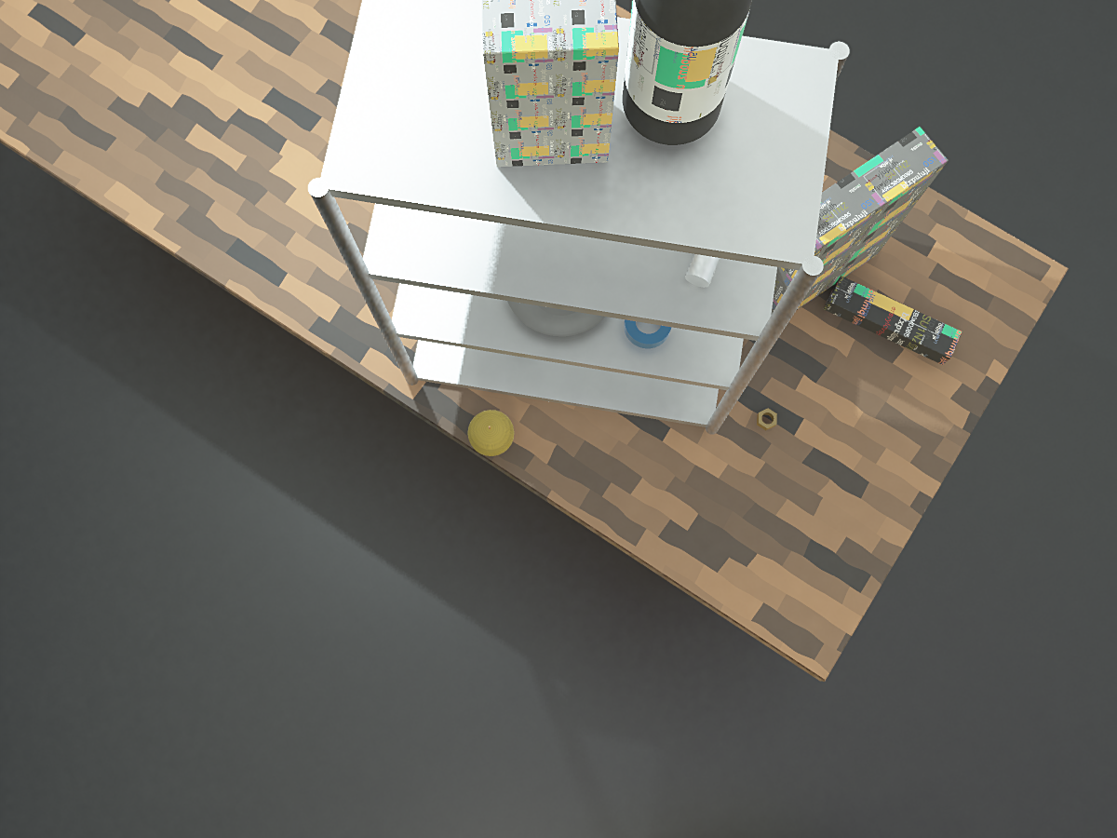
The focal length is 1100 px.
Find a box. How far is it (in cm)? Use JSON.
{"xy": [893, 320], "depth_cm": 155.8}
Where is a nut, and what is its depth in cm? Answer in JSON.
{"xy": [771, 415], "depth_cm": 155.7}
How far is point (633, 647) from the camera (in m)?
2.112
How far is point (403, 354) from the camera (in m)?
1.434
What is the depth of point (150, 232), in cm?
162.6
